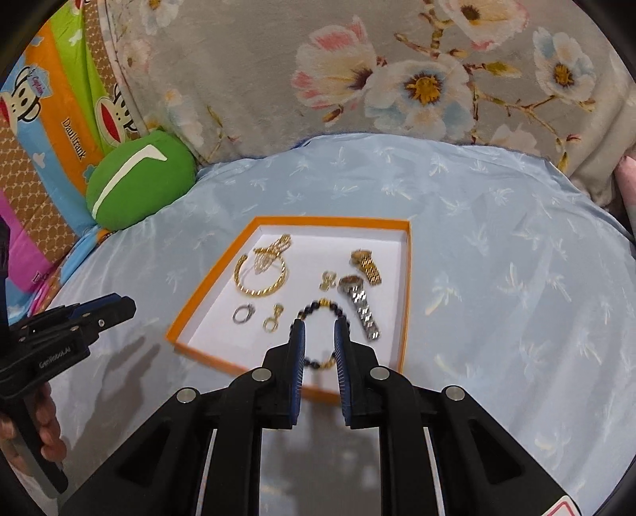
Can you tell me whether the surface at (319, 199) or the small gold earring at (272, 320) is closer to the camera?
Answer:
The small gold earring at (272, 320).
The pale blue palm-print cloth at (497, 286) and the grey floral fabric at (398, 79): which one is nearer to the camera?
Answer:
The pale blue palm-print cloth.
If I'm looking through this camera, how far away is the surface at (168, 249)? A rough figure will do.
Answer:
~375 millimeters.
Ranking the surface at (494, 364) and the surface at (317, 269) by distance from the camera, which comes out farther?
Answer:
The surface at (317, 269).
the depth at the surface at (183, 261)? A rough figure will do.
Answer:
~337 millimeters.
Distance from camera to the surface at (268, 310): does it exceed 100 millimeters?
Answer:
Yes.
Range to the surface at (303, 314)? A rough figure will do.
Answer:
~230 millimeters.
